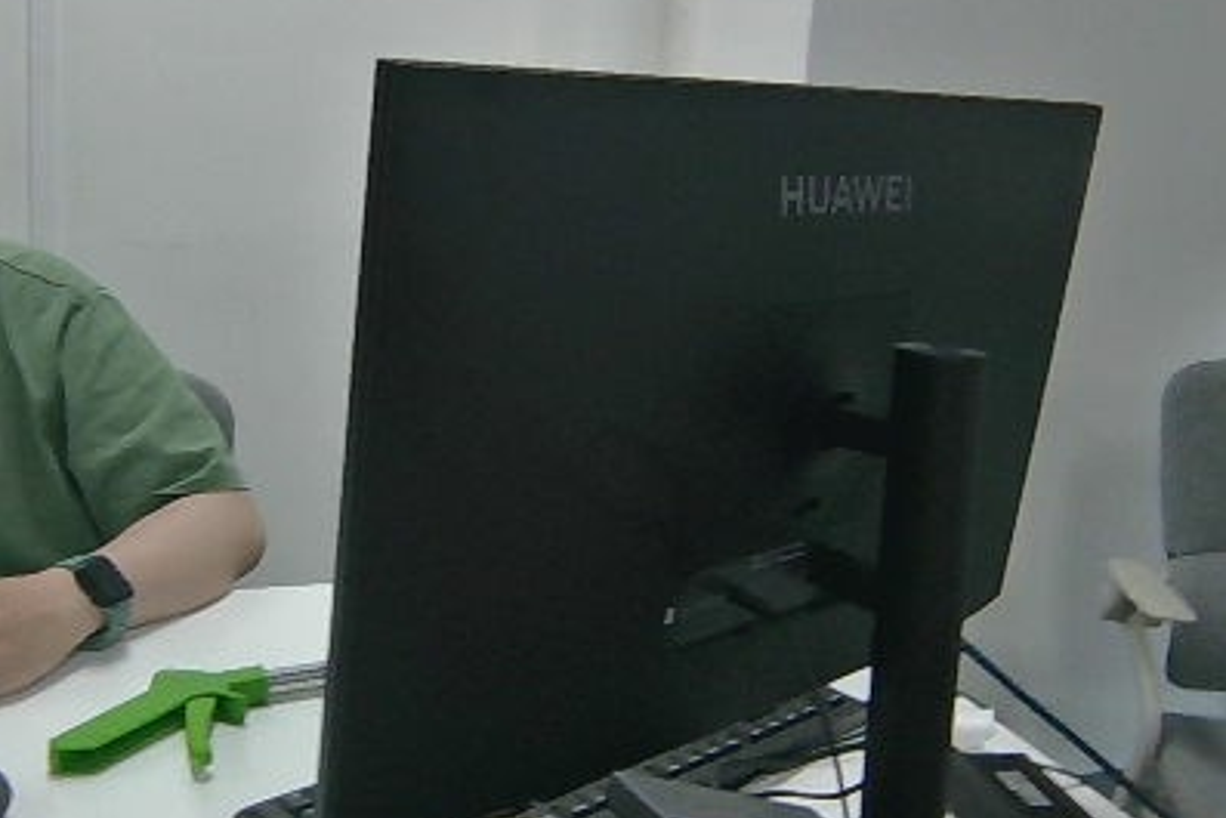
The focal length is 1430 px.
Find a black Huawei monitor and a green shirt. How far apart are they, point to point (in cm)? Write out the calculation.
Black Huawei monitor: pixel (646, 288), depth: about 59.3 cm
Green shirt: pixel (7, 418), depth: about 121.8 cm
Gap in the image plane: about 48.6 cm
Depth gap = 121.8 - 59.3 = 62.5 cm
Distance = sqrt(gap in the image plane^2 + depth gap^2) = sqrt(48.6^2 + 62.5^2) = 79.2 cm
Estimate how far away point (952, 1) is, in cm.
190.1
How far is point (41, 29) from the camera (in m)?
2.192
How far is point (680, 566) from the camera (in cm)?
65.1
